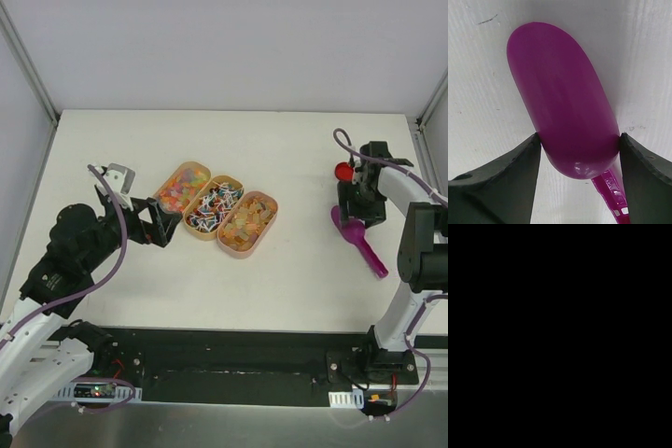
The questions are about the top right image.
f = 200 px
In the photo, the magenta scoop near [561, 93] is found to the left of the gripper.
